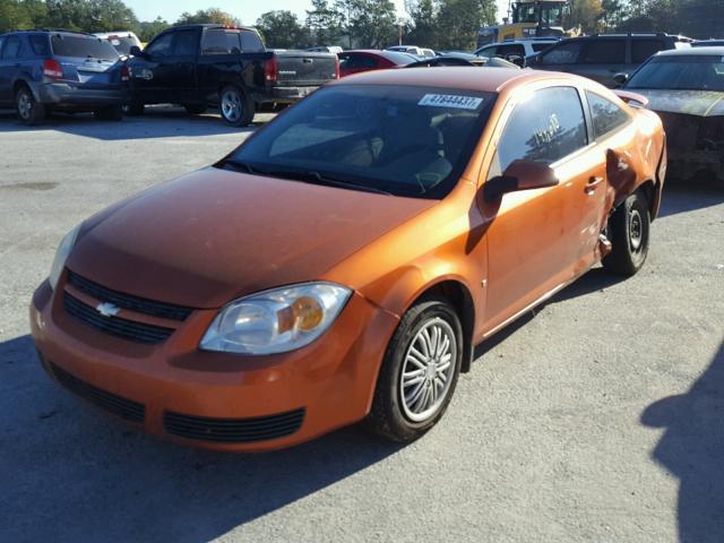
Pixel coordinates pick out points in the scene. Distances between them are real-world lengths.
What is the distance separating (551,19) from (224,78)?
93.6ft

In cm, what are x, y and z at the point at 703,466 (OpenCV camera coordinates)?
(150, 86, 322)

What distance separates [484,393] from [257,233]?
4.92 feet

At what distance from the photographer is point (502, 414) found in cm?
363

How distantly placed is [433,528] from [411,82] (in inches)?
102

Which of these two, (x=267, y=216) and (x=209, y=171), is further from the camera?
(x=209, y=171)

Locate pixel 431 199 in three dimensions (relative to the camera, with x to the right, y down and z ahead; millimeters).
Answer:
(331, -342, 3486)

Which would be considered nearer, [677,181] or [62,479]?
[62,479]

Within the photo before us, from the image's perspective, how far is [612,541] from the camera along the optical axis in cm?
274

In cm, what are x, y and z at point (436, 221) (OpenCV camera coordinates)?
(34, -23, 334)

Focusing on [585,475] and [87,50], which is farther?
[87,50]

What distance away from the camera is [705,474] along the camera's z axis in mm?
3158

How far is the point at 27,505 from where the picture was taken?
2.86 meters

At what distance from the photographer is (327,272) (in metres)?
2.91

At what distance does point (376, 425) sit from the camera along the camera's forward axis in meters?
3.17

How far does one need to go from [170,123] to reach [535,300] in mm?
12155

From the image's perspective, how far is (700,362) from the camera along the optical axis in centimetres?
424

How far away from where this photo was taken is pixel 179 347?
2754 millimetres

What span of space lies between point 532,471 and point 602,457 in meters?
0.35

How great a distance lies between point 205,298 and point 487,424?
1.54 metres

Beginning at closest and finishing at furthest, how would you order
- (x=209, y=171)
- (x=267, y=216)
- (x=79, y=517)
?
(x=79, y=517)
(x=267, y=216)
(x=209, y=171)

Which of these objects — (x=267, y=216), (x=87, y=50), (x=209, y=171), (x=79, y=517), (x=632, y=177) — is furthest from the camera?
(x=87, y=50)

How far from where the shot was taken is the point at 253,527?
9.12 feet
